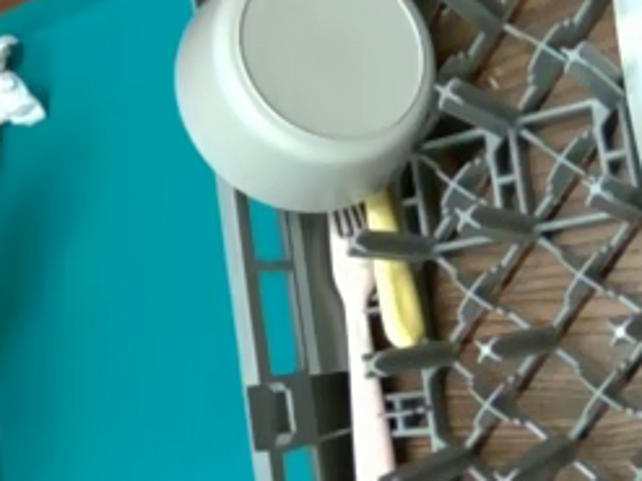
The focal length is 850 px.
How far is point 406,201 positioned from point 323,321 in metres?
0.074

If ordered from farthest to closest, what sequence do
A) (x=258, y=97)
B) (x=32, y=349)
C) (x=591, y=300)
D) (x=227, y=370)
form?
1. (x=32, y=349)
2. (x=227, y=370)
3. (x=591, y=300)
4. (x=258, y=97)

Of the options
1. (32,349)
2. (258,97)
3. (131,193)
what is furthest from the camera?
(32,349)

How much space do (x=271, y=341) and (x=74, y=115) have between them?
0.807ft

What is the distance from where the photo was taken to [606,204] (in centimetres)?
34.6

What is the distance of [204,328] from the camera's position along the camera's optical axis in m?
0.516

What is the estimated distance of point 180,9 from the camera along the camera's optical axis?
1.767 ft

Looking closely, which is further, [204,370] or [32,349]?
[32,349]

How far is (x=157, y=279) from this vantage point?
538 millimetres

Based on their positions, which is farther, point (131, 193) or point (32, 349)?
point (32, 349)

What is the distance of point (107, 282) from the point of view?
56.1cm

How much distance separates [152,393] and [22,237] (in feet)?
0.522

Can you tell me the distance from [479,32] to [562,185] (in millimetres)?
91

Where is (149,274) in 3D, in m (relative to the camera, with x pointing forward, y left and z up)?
(0.541, 0.108, -0.022)

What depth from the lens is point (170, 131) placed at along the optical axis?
0.539 m

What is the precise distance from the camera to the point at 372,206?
42.2 cm

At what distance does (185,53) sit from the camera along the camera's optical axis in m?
0.376

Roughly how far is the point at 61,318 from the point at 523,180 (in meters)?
0.338

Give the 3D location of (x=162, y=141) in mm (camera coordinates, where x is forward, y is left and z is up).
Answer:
(541, 99, 61)

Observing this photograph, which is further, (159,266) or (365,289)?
(159,266)

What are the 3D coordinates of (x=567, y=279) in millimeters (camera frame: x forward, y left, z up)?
(396, -118, -19)

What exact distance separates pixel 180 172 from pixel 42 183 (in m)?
0.124

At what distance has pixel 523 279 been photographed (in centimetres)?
40.9
